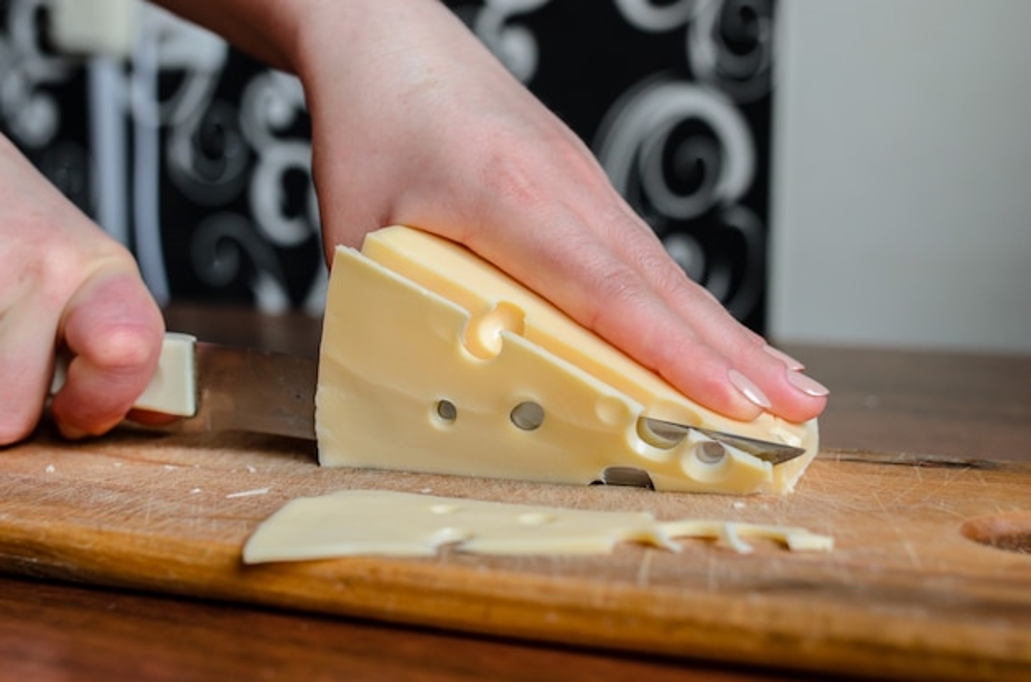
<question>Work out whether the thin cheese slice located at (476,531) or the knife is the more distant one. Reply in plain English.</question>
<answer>It would be the knife.</answer>
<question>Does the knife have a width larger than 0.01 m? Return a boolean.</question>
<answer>True</answer>
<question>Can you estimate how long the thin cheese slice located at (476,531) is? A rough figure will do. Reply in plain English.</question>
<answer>0.15 m.</answer>
